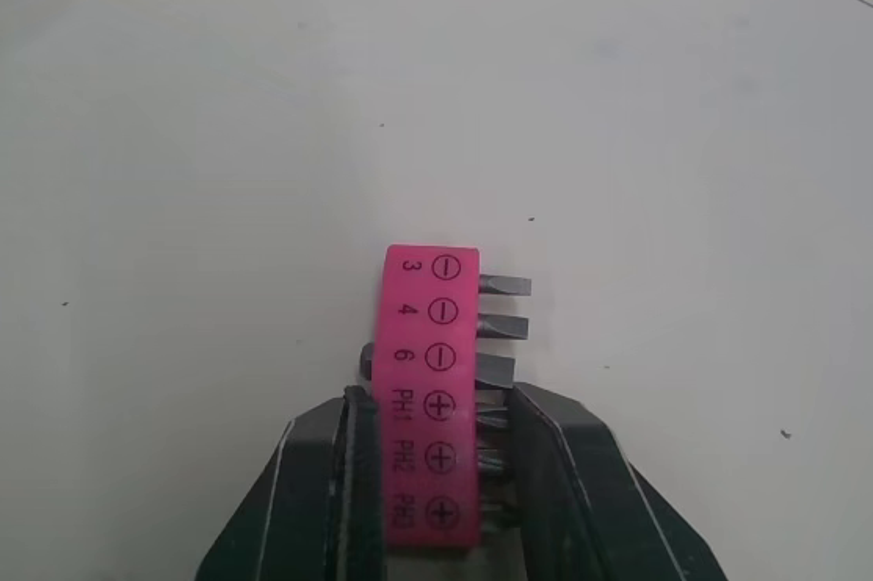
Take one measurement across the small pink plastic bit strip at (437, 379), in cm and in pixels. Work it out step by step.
Actual size ≈ 4.7 cm
Opposite edges: (401, 546), (466, 249)
Apparent size = √((466 − 401)² + (546 − 249)²) = 304 px
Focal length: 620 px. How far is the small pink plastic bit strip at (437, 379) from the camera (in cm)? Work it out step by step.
Distance from the camera = focal length × actual size ÷ apparent size = 620 × 4.7 ÷ 304 = 9.6 cm
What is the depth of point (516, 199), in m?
0.111
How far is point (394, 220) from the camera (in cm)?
11.1
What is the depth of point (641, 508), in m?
0.065
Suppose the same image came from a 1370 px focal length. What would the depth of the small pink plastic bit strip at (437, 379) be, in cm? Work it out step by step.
Distance from the camera = focal length × actual size ÷ apparent size = 1370 × 4.7 ÷ 304 = 21.2 cm
